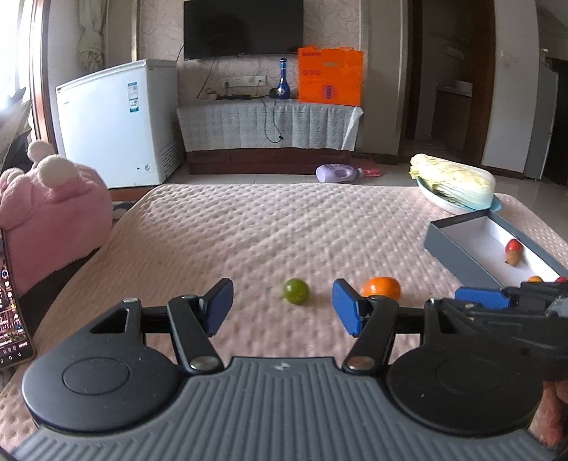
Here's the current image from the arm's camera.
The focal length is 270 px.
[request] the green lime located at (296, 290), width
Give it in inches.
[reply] around 1.1 inches
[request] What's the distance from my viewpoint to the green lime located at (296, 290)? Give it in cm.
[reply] around 26.4 centimeters
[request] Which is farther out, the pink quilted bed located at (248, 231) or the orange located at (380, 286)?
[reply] the pink quilted bed
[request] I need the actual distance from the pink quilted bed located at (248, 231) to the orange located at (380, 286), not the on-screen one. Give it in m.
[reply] around 0.213 meters
